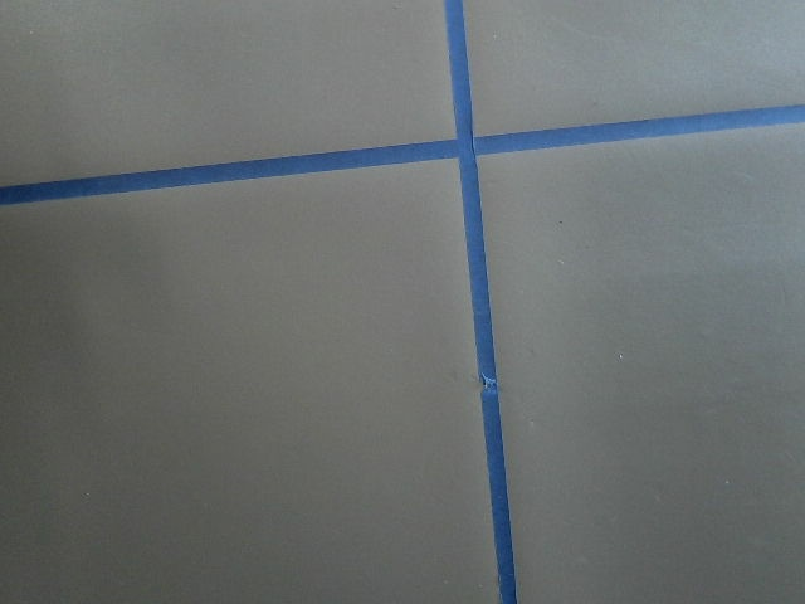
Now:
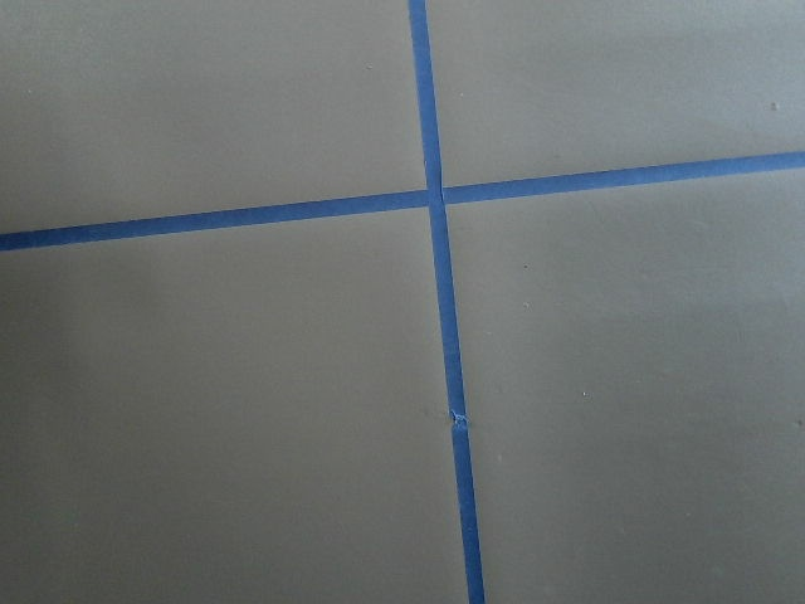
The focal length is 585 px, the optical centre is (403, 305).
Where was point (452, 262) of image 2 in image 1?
[483, 217]
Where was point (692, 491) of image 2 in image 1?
[731, 458]
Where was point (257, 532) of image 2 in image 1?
[277, 502]
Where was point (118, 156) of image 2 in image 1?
[126, 103]
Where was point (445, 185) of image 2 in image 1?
[476, 135]
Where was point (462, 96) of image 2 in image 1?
[495, 38]
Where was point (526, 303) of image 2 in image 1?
[561, 261]
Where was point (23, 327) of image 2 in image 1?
[26, 287]
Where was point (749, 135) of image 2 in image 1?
[799, 81]
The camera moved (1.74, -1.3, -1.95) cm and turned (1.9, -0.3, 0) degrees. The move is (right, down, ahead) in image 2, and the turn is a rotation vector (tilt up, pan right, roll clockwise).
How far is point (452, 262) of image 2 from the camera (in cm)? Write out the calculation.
Same point in image 1: (483, 217)
Lens distortion: small
Corrected for the turn = (483, 217) rotated by (-1.9, 0.3, 0) degrees = (486, 237)
Parallax in x = 486 - 452 = 34 px
Pixels from centre = 486 - 403 = 83 px
Depth = (focal length * move right - pixels from centre * move ahead) / parallax = (585 * 1.74 - 83 * (-1.95)) / 34 = (1017.9 - (-161.85)) / 34 = 1179.75 / 34 = 34.7 cm
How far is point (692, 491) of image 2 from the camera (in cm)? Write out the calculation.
Same point in image 1: (731, 458)
Lens distortion: small
Corrected for the turn = (731, 458) rotated by (-1.9, 0.3, 0) degrees = (738, 479)
Parallax in x = 738 - 692 = 46 px
Pixels from centre = 738 - 403 = 335 px
Depth = (focal length * move right - pixels from centre * move ahead) / parallax = (585 * 1.74 - 335 * (-1.95)) / 46 = (1017.9 - (-653.25)) / 46 = 1671.15 / 46 = 36.3 cm
